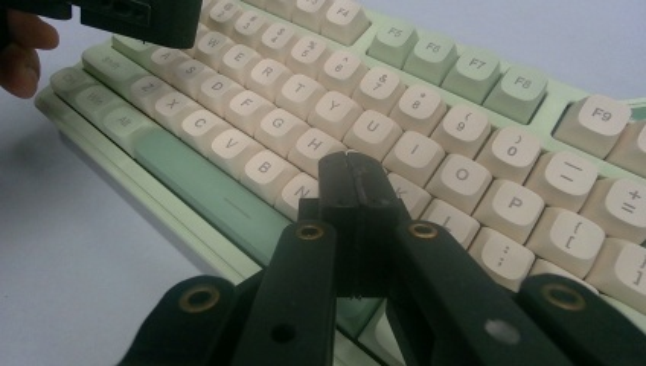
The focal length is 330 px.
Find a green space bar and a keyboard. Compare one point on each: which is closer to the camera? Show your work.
Green space bar: pixel (246, 218), depth ~ 11.7 cm
Keyboard: pixel (308, 80), depth ~ 14.4 cm
Depths: 11.7 < 14.4
Answer: green space bar
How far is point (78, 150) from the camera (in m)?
0.173
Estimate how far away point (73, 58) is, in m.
0.216
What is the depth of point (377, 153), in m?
0.127
